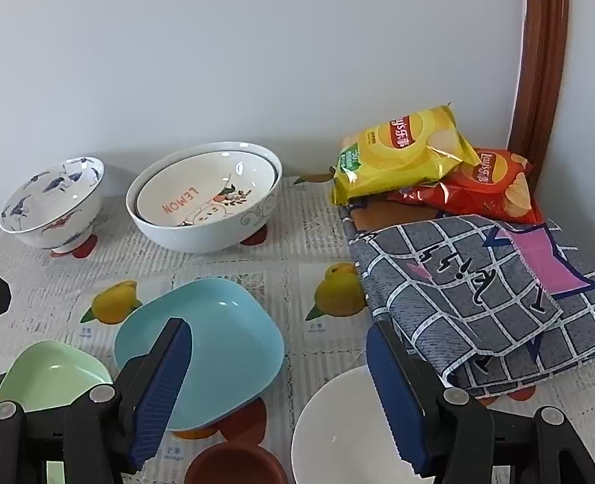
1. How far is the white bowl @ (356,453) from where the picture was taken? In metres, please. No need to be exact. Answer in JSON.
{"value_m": 0.22}
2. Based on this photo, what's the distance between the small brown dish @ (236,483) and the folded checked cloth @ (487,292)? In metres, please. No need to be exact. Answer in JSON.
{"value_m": 0.28}
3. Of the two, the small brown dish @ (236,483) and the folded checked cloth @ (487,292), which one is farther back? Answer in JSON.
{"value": "folded checked cloth"}
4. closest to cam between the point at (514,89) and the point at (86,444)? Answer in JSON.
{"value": "point at (86,444)"}
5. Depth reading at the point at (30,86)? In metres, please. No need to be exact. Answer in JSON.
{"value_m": 0.39}
